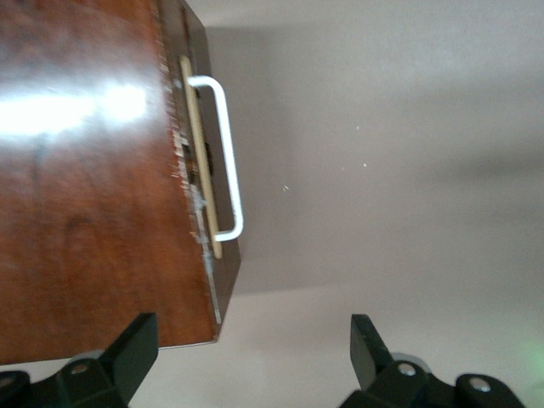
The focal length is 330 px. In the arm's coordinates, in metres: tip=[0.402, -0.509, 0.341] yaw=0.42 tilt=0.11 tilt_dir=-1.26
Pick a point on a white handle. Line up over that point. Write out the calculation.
White handle: pixel (199, 81)
Where the gripper would land: (270, 203)
Error right in the picture ≈ -0.063 m
Error up in the picture ≈ 0.152 m
Picture right, in the arm's axes = (cos(yaw), sin(yaw)) = (cos(0.42), sin(0.42)) = (0.913, 0.408)
Picture up, in the arm's axes = (-sin(yaw), cos(yaw)) = (-0.408, 0.913)
Move = error right * picture right + error up * picture up = -0.063 * (0.913, 0.408) + 0.152 * (-0.408, 0.913) = (-0.120, 0.113) m
New position = tip + move = (0.402, -0.509) + (-0.120, 0.113) = (0.282, -0.396) m
Length of the move = sqrt((-0.120)^2 + 0.113^2) = 0.165 m
Already lined up (within 0.02 m)? 0.165 >= 0.02, so no
